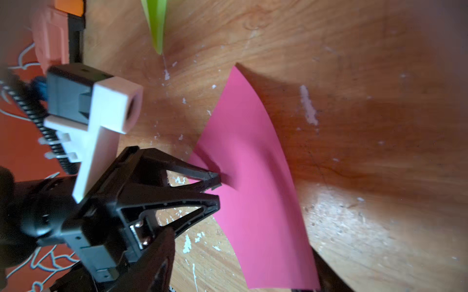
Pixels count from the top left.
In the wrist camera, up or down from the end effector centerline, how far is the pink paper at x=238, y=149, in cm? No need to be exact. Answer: up: 1 centimeter
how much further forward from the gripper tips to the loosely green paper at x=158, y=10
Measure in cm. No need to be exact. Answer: 17 centimeters
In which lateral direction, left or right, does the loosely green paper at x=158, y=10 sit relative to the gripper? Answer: left
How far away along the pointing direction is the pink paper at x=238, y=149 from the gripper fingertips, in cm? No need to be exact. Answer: 8 centimeters
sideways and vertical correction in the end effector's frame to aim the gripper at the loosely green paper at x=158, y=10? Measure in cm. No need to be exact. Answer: left: 9 centimeters, then up: 13 centimeters
